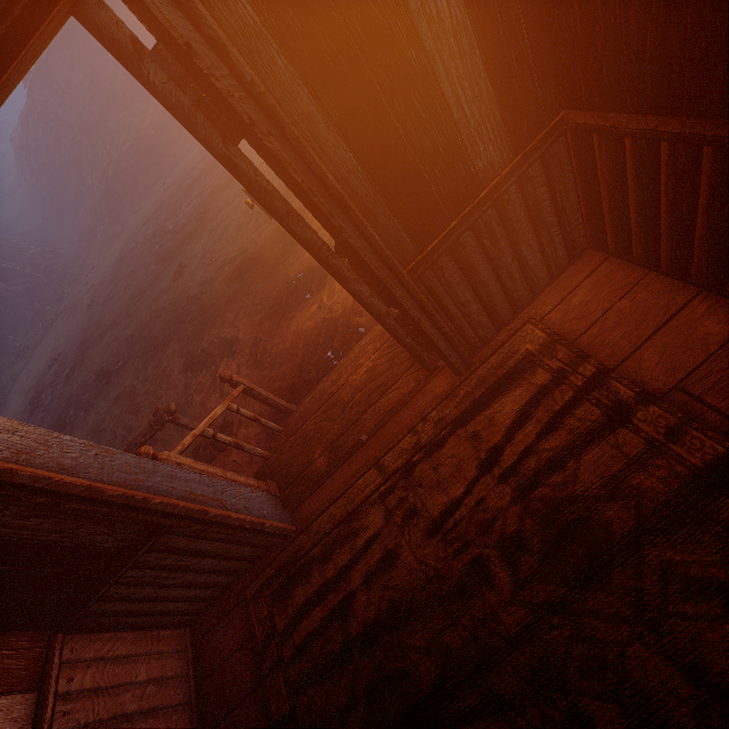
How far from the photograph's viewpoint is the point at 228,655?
2348 mm

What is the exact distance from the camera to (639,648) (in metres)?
1.33

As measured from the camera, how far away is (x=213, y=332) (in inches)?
275

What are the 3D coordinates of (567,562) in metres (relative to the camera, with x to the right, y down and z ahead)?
(0.88, 0.85, 1.57)

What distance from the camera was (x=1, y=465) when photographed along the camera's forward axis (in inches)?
54.6

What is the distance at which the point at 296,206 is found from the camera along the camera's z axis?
753cm

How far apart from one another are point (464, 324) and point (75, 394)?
39.3 ft

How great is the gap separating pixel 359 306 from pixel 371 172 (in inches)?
132

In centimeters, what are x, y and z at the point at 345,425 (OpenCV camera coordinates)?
(-14, 44, 263)

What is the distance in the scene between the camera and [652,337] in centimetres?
181

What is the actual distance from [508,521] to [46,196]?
41524 millimetres

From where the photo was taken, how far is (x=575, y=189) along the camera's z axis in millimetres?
1912

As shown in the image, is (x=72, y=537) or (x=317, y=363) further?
(x=317, y=363)

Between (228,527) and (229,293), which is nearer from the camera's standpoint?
(228,527)

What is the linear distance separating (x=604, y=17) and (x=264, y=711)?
11.5 feet

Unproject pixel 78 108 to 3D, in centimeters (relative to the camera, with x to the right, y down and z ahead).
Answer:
(-1960, -1750, 2494)

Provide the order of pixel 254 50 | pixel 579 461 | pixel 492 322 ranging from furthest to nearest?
pixel 492 322
pixel 579 461
pixel 254 50

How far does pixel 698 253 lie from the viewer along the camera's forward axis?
1635mm

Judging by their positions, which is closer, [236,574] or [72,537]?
[72,537]

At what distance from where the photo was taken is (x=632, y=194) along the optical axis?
167cm

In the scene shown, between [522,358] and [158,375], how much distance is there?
24.5ft

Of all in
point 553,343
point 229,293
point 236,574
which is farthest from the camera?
point 229,293

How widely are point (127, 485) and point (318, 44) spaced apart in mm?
1976
